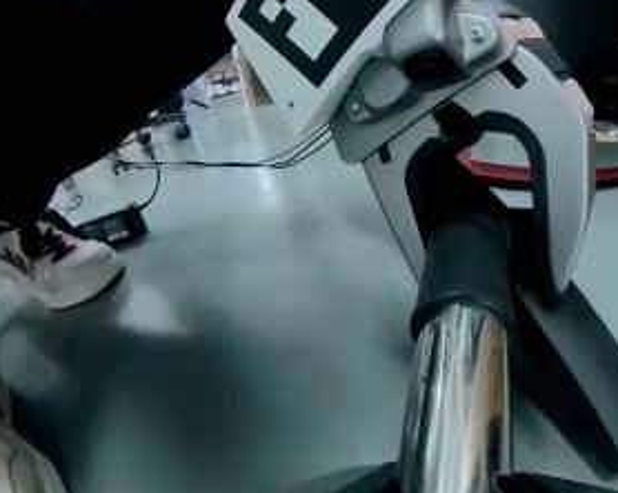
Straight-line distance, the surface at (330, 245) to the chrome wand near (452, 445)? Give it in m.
0.312 m

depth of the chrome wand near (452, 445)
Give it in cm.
7.7 cm

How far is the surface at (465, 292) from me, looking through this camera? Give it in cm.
10.7 cm

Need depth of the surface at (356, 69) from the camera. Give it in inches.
5.7 in

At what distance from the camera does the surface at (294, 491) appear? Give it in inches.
3.1 in

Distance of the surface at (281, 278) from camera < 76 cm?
Yes

